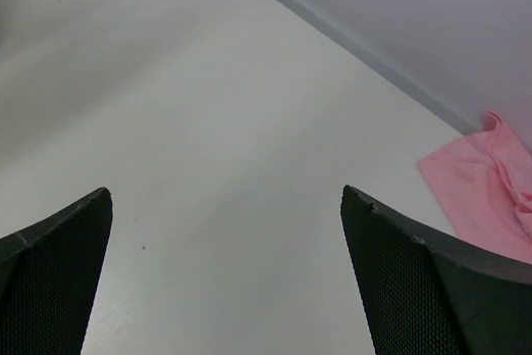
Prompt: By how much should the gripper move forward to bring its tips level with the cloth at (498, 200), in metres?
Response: roughly 0.144 metres

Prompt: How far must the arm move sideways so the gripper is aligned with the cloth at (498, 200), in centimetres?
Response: right by 28.8 centimetres

